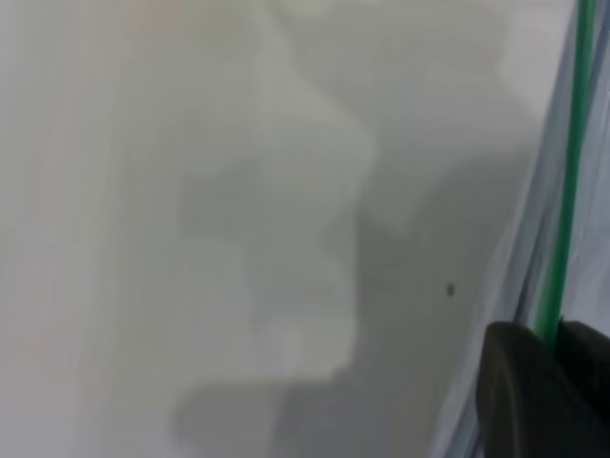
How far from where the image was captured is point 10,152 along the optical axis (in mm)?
299

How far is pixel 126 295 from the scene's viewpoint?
0.281 m

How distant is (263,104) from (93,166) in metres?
0.093

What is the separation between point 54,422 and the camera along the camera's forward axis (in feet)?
0.865

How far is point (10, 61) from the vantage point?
1.004 feet

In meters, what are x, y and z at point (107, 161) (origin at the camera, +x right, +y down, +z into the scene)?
(-0.105, -0.038, 0.301)

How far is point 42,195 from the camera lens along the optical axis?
29.4 centimetres

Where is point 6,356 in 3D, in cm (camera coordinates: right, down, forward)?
(-14.0, 5.5, 27.0)

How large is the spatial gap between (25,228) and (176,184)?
75mm

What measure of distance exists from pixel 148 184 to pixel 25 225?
61 mm

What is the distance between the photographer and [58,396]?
26.7 cm

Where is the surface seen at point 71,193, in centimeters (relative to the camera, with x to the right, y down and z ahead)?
(-12.0, -2.1, 29.5)

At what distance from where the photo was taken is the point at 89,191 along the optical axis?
29.6 centimetres

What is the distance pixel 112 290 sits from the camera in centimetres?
28.1

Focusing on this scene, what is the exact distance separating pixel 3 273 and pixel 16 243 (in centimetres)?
1.5

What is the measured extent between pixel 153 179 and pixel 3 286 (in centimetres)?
8.6

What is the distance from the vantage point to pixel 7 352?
0.888ft

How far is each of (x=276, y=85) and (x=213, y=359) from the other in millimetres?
148
